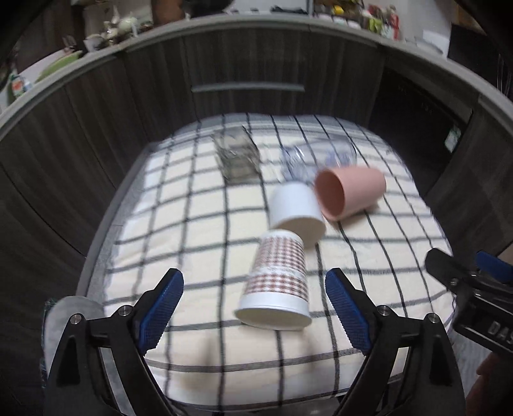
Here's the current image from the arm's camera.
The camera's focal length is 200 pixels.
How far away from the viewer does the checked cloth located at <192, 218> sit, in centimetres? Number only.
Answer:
27.9
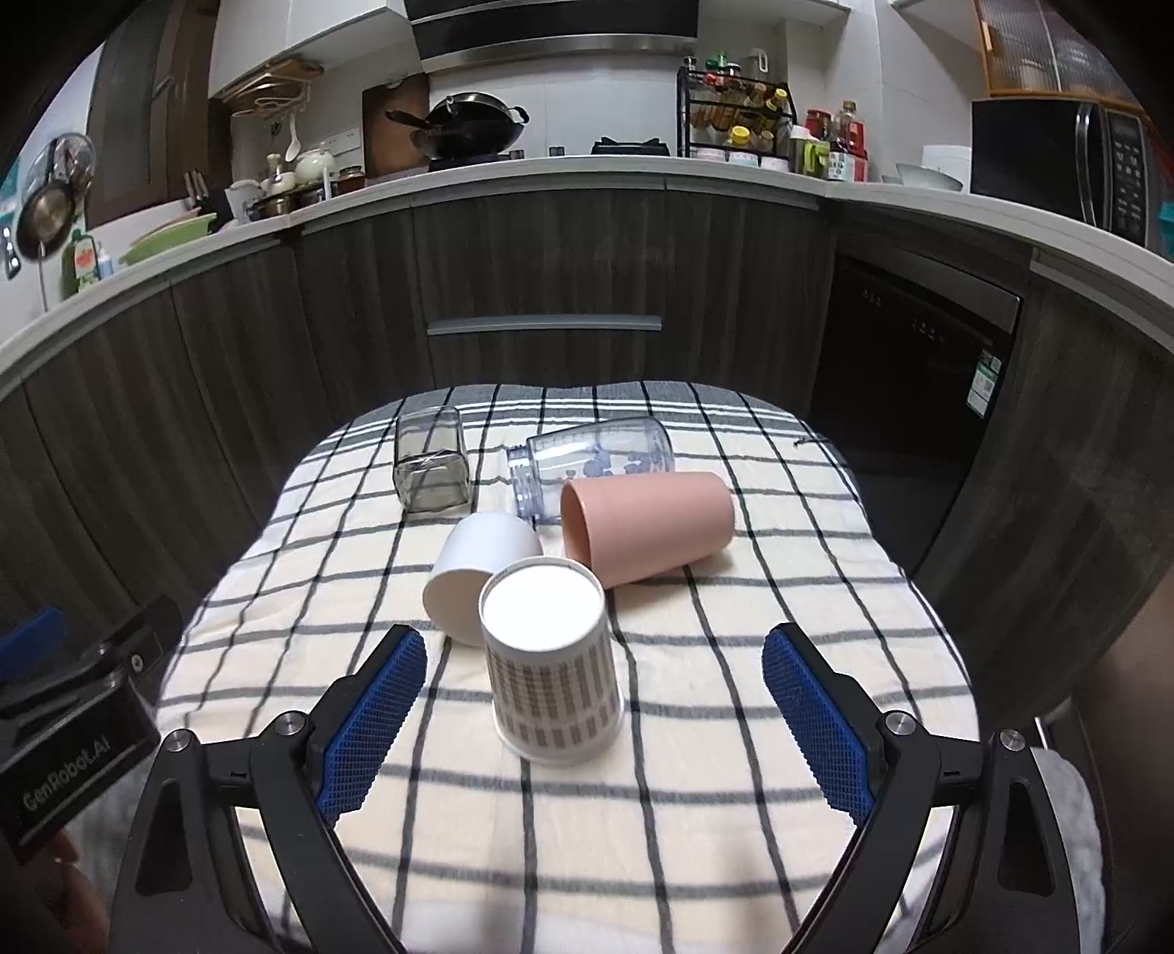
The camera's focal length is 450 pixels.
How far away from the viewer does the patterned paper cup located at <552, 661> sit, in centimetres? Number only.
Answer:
16.1
